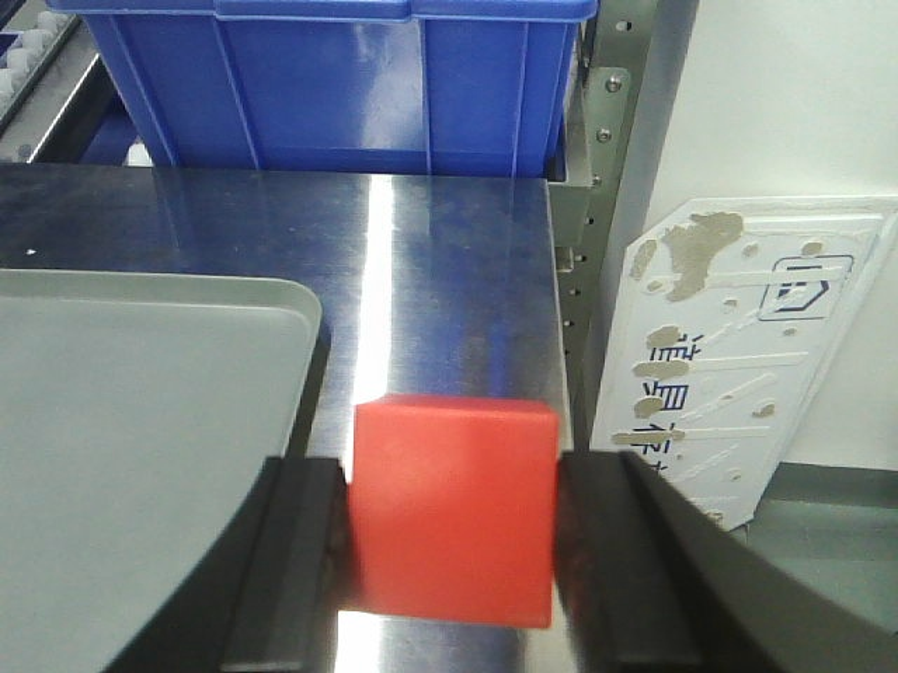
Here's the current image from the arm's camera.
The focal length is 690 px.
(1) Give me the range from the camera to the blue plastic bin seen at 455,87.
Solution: 50.2 centimetres, roughly.
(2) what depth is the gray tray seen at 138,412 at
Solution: Looks like 36.0 centimetres.
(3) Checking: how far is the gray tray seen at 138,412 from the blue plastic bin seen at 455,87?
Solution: Roughly 30.5 centimetres in a straight line.
